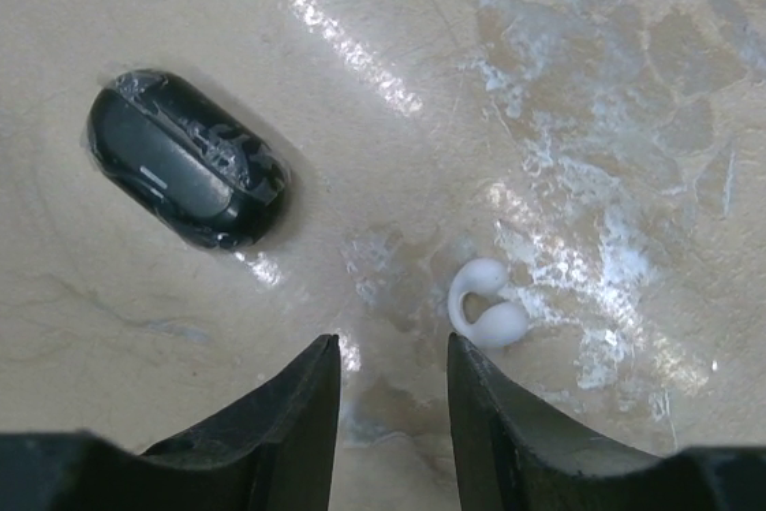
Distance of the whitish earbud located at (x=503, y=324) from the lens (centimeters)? 17.2 centimeters
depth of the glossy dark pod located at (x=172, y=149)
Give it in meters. 0.155 meters
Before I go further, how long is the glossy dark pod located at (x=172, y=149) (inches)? 2.5 inches
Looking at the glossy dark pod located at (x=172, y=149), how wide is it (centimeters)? 3.7 centimeters
